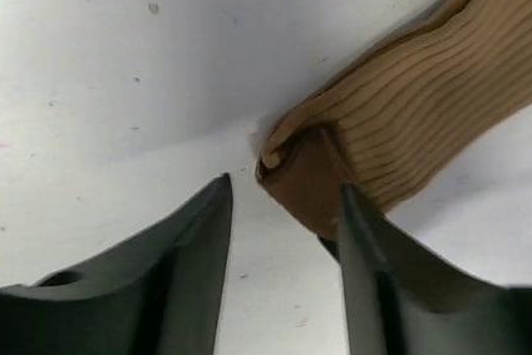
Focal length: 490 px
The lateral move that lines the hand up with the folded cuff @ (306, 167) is 0.6 centimetres to the right.
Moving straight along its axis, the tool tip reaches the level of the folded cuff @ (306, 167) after 2.5 centimetres.
